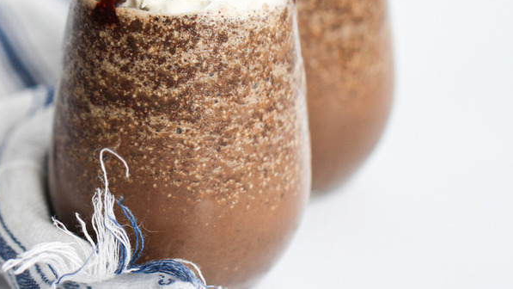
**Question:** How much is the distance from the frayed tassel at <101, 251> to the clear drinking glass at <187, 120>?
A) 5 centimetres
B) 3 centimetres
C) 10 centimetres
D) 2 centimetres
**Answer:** A

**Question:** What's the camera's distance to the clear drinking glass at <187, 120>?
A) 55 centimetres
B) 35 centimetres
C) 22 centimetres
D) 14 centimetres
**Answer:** B

